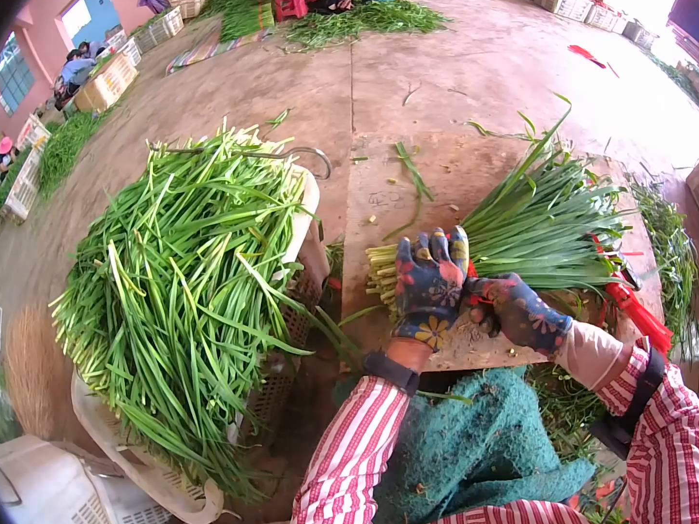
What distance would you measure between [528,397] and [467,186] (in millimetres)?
354

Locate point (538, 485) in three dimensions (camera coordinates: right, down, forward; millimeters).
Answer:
(241, 303, 253)

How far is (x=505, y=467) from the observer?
0.959 feet

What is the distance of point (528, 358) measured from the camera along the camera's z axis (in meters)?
0.356

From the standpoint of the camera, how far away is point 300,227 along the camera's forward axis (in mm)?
475

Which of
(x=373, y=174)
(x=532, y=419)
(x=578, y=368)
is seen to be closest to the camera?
(x=578, y=368)

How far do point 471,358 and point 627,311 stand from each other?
305mm

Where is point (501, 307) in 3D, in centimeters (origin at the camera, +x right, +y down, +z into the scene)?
(16.0, 4.8, 28.4)

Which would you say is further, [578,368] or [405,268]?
[405,268]

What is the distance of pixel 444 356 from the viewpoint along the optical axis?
380mm

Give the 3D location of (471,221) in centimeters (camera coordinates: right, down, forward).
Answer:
(15.8, -5.5, 36.6)

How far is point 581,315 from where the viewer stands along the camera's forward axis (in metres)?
0.362

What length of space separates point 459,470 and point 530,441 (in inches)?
4.34

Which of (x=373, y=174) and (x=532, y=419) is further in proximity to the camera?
(x=373, y=174)

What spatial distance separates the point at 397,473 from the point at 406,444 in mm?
45

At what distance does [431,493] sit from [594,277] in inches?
15.44

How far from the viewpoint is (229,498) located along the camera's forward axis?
0.321 meters

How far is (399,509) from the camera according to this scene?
0.279 meters

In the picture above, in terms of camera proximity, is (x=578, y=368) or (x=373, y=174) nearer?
(x=578, y=368)

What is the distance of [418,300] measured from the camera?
336 mm

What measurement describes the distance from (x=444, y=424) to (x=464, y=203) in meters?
0.340

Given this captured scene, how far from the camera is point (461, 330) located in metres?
0.387

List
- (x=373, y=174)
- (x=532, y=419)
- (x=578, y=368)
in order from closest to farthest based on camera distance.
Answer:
(x=578, y=368) < (x=532, y=419) < (x=373, y=174)
